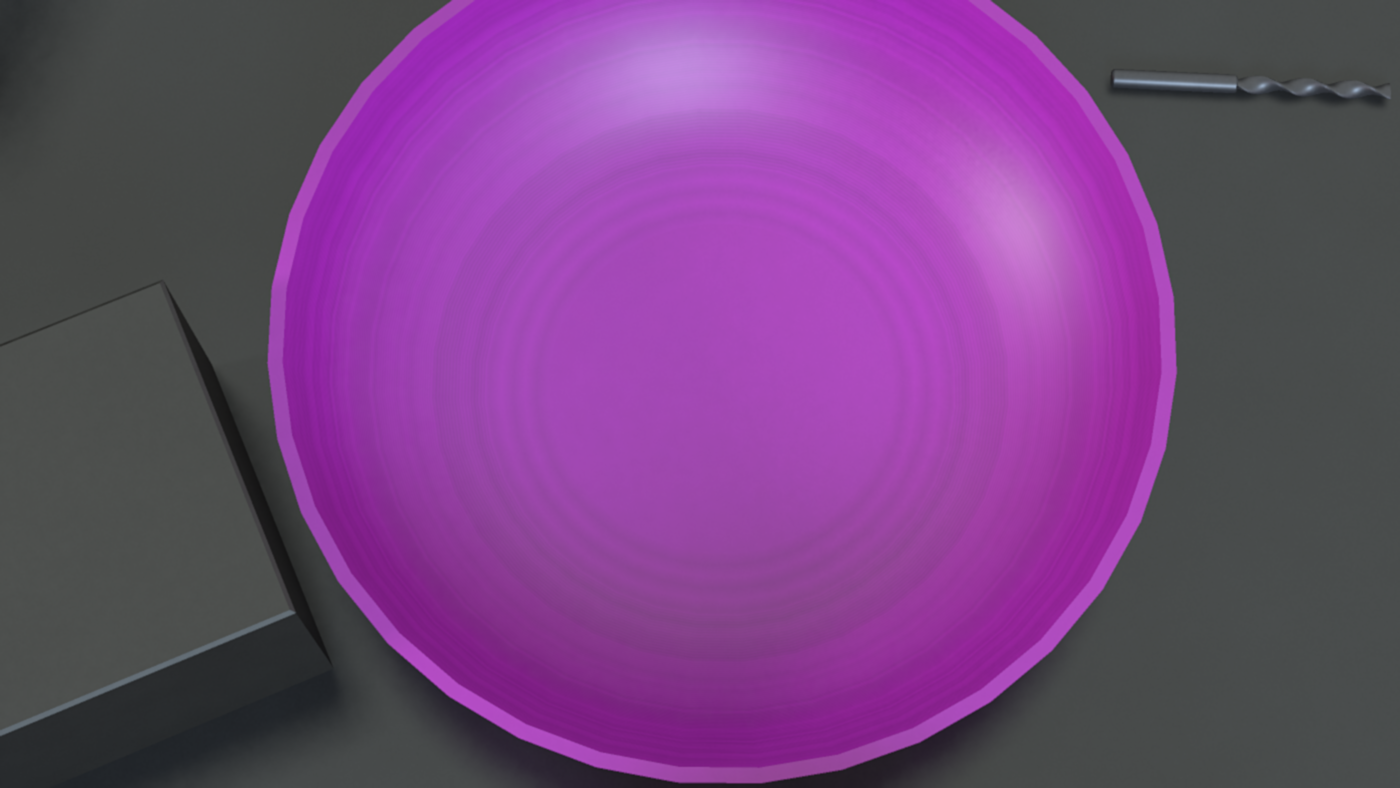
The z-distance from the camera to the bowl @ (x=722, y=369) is 604 mm.
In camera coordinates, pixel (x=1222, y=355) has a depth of 609 mm.
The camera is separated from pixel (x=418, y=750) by 584 mm.
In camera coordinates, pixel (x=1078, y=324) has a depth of 587 mm.
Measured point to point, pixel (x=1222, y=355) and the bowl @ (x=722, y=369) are 111 mm apart.
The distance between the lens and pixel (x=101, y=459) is 538 mm.
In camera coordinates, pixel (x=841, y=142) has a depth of 612 mm.
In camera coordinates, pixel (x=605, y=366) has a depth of 604 mm.
